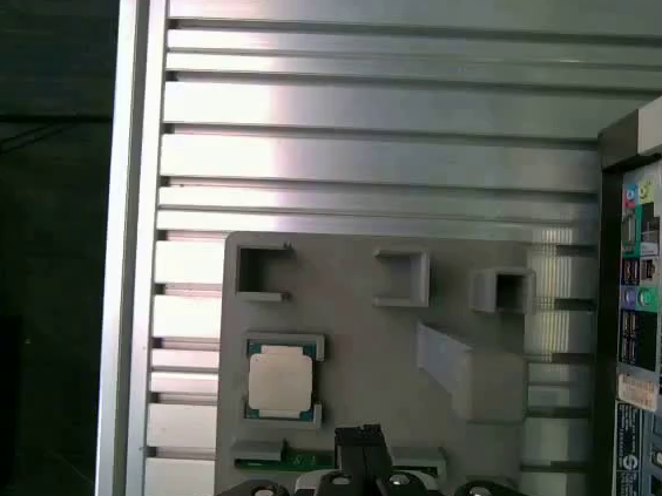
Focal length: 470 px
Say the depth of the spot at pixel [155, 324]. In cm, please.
approximately 34.2 cm

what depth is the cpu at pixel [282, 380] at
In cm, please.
approximately 31.6 cm

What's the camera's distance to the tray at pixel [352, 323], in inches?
approximately 13.1 in

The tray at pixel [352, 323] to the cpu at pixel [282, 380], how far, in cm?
approximately 6.4 cm

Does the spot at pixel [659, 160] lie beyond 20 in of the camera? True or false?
false

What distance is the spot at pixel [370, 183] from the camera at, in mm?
approximately 347 mm

